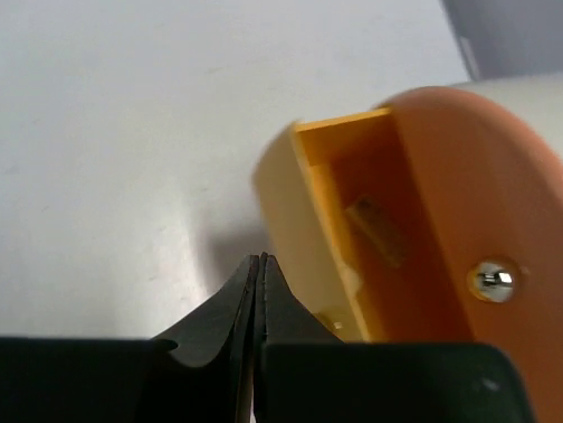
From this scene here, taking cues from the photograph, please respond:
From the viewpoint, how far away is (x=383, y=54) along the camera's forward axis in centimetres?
49.8

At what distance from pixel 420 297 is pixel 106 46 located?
0.343 metres

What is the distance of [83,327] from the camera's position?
32.9 cm

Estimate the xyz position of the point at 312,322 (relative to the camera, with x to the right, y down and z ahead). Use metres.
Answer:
(0.006, 0.023, 0.088)

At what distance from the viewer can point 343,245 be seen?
0.990 ft

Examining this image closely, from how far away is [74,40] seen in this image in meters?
0.389

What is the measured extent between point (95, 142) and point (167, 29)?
0.445 ft

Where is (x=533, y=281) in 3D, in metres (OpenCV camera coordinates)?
(0.111, 0.031, 0.192)

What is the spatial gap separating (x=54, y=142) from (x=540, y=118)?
0.346m

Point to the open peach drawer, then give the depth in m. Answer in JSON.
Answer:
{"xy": [524, 166], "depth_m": 0.187}

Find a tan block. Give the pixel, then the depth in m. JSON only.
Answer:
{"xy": [379, 231], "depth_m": 0.303}

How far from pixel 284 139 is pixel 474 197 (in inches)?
3.98

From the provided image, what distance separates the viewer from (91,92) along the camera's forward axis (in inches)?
14.98

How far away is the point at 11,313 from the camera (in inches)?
12.48

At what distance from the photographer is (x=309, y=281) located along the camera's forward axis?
0.246 meters

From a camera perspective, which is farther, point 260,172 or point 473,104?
point 260,172

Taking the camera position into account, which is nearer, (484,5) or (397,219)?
(397,219)

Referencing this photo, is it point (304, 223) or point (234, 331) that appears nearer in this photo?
point (234, 331)

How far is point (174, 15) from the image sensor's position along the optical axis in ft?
1.403
